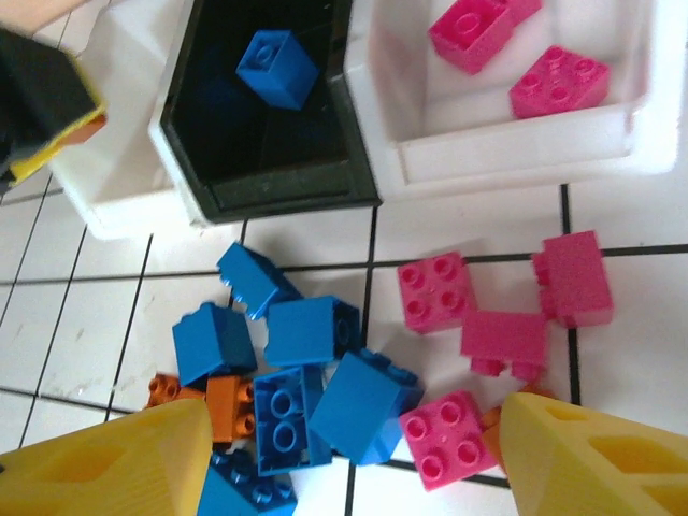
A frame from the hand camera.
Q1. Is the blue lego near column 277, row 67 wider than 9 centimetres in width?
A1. nope

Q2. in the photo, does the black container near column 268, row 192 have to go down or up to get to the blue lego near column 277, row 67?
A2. up

